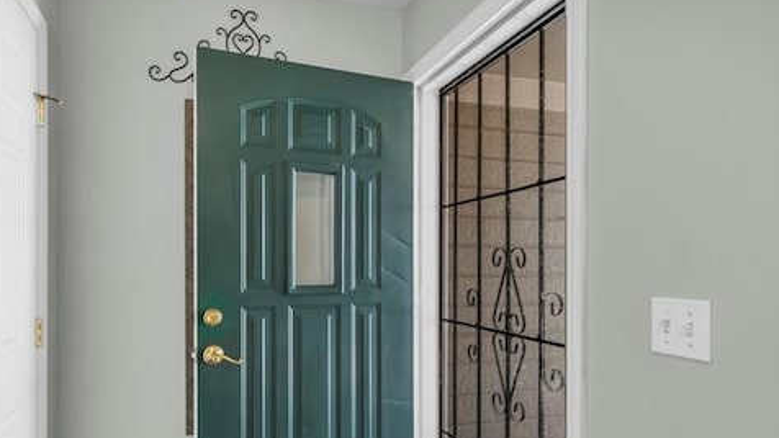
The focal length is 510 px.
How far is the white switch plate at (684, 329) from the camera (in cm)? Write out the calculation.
Opposite edges: (680, 297), (681, 358)
Physical size ~ 11.7 cm
Size in the image = sqrt((681 - 680)**2 + (358 - 297)**2) = 61 px
Depth = focal length * physical size / size in the image = 510 * 11.7 / 61 = 97.8 cm
